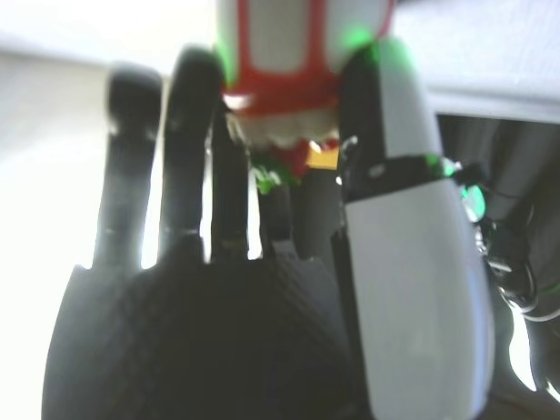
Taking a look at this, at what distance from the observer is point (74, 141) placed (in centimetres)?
51.2

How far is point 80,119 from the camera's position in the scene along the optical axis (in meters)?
0.510

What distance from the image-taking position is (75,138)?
0.512 meters

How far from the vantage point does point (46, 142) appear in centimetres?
48.1

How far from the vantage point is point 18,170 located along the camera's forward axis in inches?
18.19
